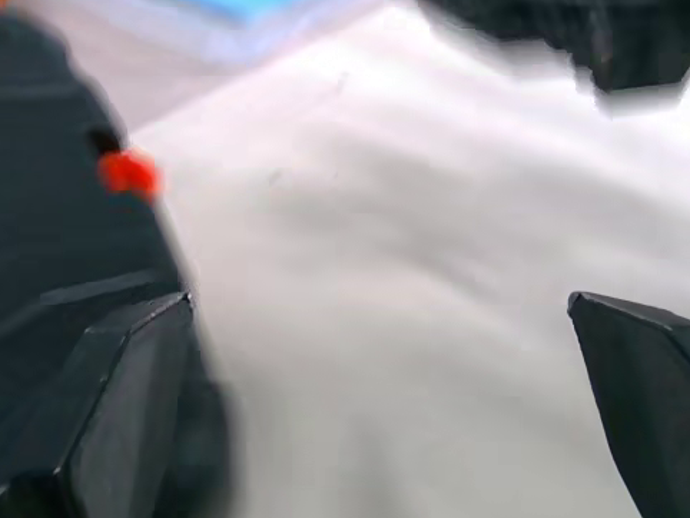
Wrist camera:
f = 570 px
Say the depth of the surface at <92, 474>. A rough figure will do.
62 mm.
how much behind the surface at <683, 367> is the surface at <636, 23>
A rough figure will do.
69 mm.
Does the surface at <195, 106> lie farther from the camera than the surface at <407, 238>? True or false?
True.
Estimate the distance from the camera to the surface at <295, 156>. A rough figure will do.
304 mm.
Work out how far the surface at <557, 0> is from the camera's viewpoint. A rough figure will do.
132 mm.
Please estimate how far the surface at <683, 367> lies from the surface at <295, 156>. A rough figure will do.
252 mm.
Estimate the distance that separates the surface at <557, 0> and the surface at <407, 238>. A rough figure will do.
147 mm.
